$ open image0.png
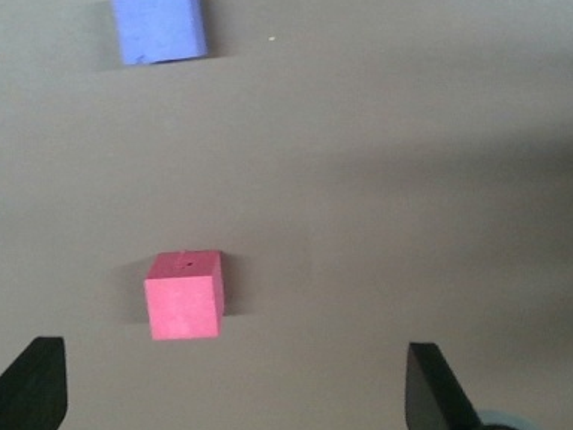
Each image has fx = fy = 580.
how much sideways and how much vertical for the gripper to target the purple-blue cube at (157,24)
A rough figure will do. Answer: Left: 82 millimetres, then up: 140 millimetres.
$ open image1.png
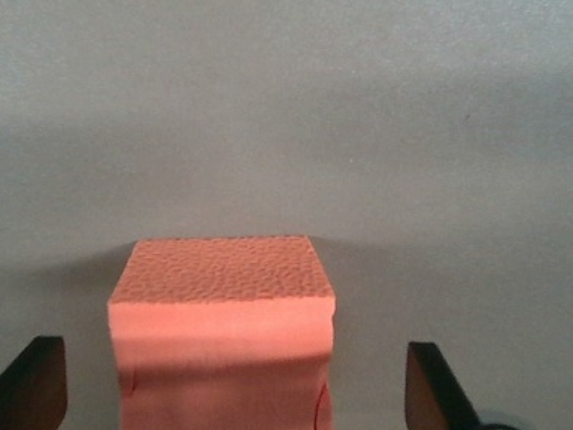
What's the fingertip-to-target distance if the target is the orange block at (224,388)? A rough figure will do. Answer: 21 millimetres.
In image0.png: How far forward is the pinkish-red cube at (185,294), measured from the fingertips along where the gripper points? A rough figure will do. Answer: 336 millimetres.
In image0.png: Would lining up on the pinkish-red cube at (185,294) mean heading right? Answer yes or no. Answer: No.
